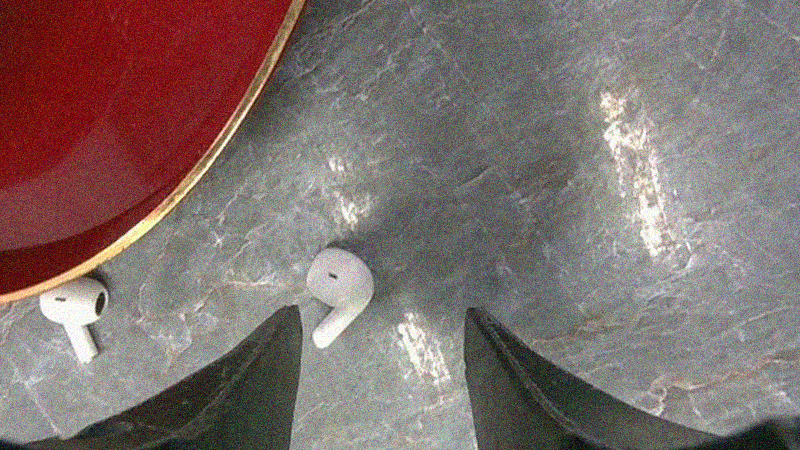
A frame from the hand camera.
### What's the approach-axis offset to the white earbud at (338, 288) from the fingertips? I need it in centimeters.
1.0cm

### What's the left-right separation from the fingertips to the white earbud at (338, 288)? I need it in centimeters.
1.2cm to the left

